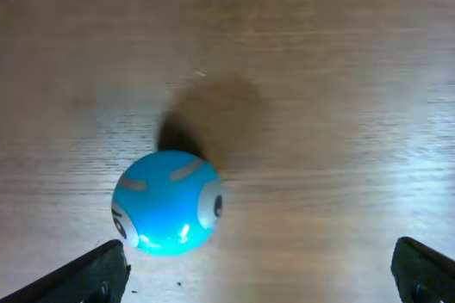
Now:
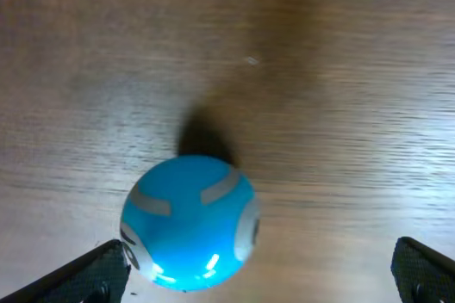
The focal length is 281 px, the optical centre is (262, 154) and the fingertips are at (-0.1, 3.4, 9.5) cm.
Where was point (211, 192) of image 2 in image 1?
[178, 173]
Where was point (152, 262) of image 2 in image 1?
[135, 229]
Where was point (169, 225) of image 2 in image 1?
[147, 199]
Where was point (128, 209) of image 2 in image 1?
[117, 190]
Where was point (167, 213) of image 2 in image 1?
[144, 189]
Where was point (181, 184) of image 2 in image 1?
[156, 169]
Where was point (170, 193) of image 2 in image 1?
[146, 174]
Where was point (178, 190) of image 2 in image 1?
[154, 173]
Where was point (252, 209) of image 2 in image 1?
[214, 187]
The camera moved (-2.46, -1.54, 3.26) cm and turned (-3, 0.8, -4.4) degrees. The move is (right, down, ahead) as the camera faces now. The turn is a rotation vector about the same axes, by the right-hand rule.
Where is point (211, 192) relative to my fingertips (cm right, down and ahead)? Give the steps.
Match in image 1: (178, 173)
Lens distortion: small
Without the rotation = (178, 173) rotated by (3, -0.8, 4.4) degrees = (173, 152)
Parallax in y = 152 − 192 = -40 px
Pixels from centre = 152 − 154 = -2 px
Depth = (focal length × move down − pixels from centre × move ahead) ÷ parallax = (281 × (-1.54) − (-2) × 3.26) ÷ (-40) = (-432.74 − (-6.52)) ÷ (-40) = -426.22 ÷ (-40) = 10.7 cm
Right of the camera = (x − centre x) × depth ÷ focal length = (211 − 262) × 10.7 ÷ 281 = -1.9 cm
Down from the camera = (y − centre y) × depth ÷ focal length = (192 − 154) × 10.7 ÷ 281 = 1.4 cm
From the fingertips = (right, down, depth) − fingertips = (-1.9, 1.4, 10.7) − (-0.1, 3.4, 9.5) = (-1.8, -2.0, 1.2) cm
Between the fingers? no
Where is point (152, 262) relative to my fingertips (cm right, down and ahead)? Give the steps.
Match in image 1: (135, 229)
Lens distortion: small
Without the rotation = (135, 229) rotated by (3, -0.8, 4.4) degrees = (127, 204)
Parallax in y = 204 − 262 = -58 px
Pixels from centre = 204 − 154 = 50 px
Depth = (focal length × move down − pixels from centre × move ahead) ÷ parallax = (281 × (-1.54) − 50 × 3.26) ÷ (-58) = (-432.74 − 163) ÷ (-58) = -595.74 ÷ (-58) = 10.3 cm
Right of the camera = (x − centre x) × depth ÷ focal length = (152 − 262) × 10.3 ÷ 281 = -4.0 cm
Down from the camera = (y − centre y) × depth ÷ focal length = (262 − 154) × 10.3 ÷ 281 = 4.0 cm
From the fingertips = (right, down, depth) − fingertips = (-4.0, 4.0, 10.3) − (-0.1, 3.4, 9.5) = (-3.9, 0.6, 0.8) cm
Between the fingers? maybe
